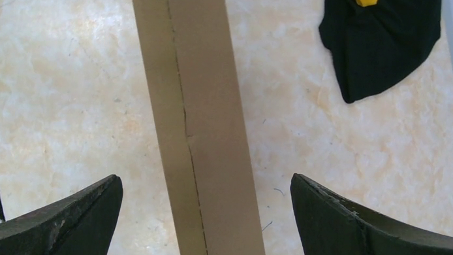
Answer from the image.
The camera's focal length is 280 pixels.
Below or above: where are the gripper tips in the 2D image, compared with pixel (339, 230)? above
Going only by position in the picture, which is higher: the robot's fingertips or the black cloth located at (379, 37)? the black cloth located at (379, 37)
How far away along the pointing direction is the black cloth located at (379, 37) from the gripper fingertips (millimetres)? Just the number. 315
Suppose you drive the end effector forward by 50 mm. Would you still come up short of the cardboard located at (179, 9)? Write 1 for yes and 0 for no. 1
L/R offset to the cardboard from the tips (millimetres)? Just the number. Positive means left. +18
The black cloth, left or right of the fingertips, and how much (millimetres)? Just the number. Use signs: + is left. -257
